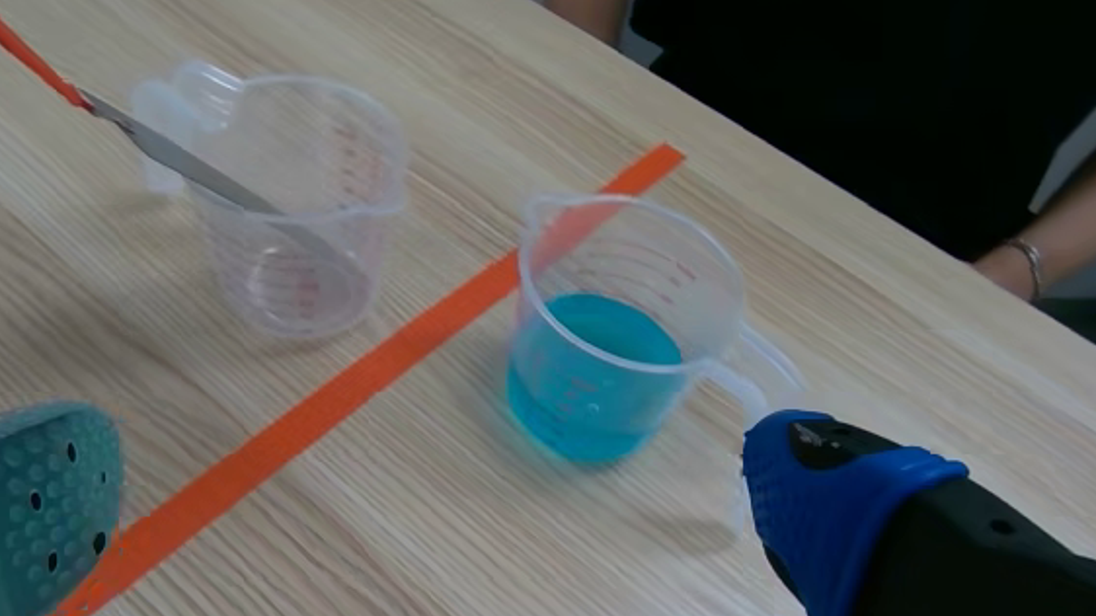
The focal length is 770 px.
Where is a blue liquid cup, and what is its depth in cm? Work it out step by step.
Location: (630, 316)
Edges: (655, 205), (655, 433)
Size in the image = 433 - 205 = 228 px
Real size ~ 9.8 cm
Depth = focal length * real size / size in the image = 770 * 9.8 / 228 = 33.1 cm
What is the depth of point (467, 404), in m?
0.358
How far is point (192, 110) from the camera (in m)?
0.315
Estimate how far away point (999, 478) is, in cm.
39.0
